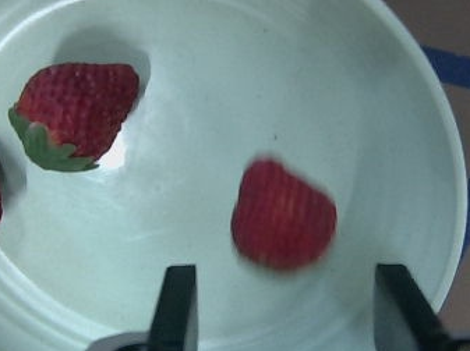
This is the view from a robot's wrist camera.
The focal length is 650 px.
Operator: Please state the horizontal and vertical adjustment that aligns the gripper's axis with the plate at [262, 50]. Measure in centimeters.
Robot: 0.6 centimetres to the left, 5.7 centimetres up
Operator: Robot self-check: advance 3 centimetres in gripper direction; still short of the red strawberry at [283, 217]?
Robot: Yes
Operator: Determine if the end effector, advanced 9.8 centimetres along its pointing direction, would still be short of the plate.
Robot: No
